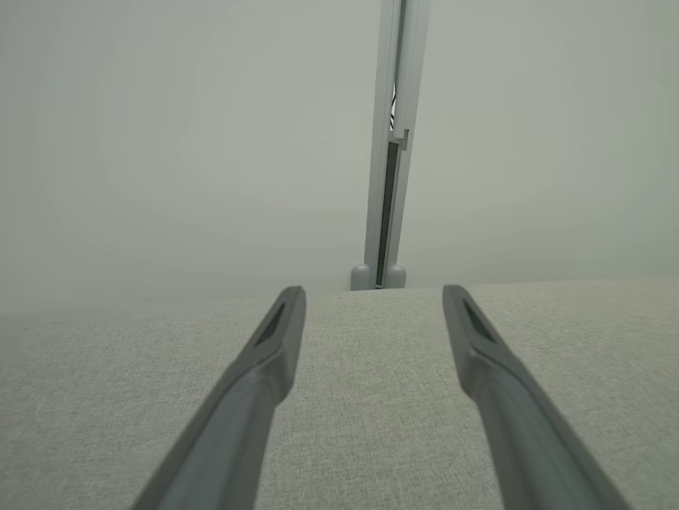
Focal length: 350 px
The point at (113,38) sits 50.4 cm from the camera.
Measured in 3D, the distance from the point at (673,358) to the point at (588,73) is 54.6 cm.
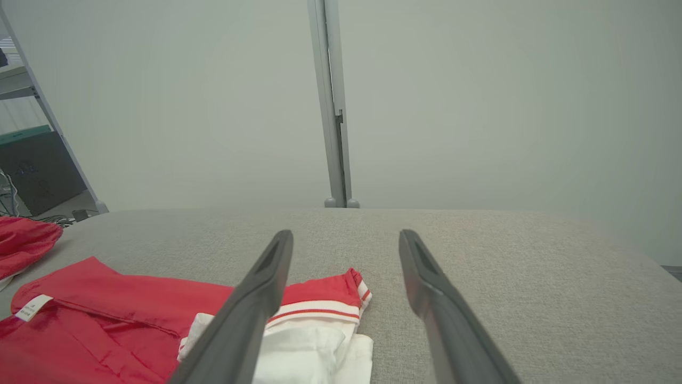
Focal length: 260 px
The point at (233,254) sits 36.6 cm from the camera.
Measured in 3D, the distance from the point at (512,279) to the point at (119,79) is 110.1 cm.
